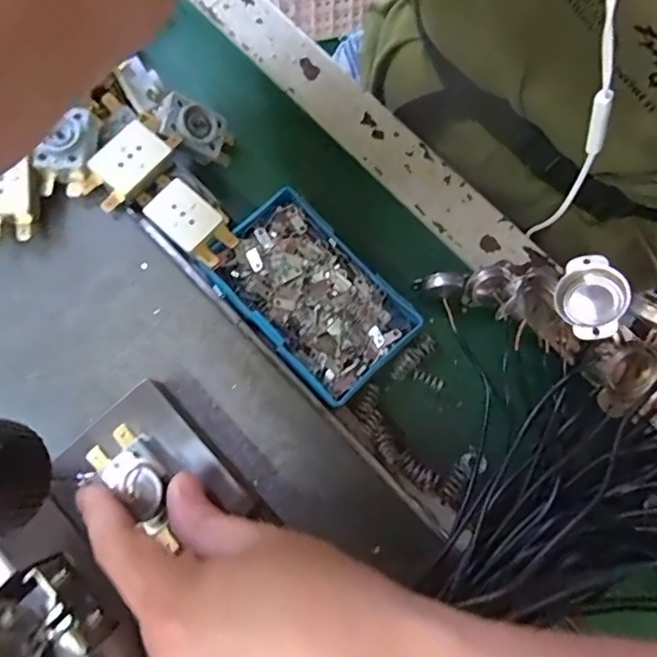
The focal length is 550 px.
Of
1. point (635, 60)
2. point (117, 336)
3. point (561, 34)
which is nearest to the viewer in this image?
point (635, 60)

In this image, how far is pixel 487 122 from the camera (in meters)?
0.352

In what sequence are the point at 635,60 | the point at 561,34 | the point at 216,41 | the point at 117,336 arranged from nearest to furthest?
1. the point at 635,60
2. the point at 561,34
3. the point at 117,336
4. the point at 216,41

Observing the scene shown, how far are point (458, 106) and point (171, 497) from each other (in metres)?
0.291

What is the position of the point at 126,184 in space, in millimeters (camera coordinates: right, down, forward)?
(-111, -79, 303)

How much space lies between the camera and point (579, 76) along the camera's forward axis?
267 mm

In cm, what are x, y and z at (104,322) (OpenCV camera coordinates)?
(-12.0, -0.3, 29.9)

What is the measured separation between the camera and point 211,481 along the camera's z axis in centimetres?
26.2

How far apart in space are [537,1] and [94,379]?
0.288 meters

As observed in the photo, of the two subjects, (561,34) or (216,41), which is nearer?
(561,34)

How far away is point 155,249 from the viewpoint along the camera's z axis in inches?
12.16

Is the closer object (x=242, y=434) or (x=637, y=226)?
(x=242, y=434)

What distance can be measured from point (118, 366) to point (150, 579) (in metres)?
0.130

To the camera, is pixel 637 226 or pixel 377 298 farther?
pixel 637 226

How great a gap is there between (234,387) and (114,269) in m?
0.094

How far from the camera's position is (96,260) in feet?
1.000

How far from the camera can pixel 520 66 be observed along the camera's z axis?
290 millimetres

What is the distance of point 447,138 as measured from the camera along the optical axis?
361 millimetres

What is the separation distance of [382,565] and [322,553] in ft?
0.293

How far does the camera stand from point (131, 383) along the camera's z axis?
294 millimetres

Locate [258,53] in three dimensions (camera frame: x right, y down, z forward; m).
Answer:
(-0.046, -0.182, 0.362)

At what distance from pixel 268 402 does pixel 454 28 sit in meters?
0.228

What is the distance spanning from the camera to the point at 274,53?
14.25 inches
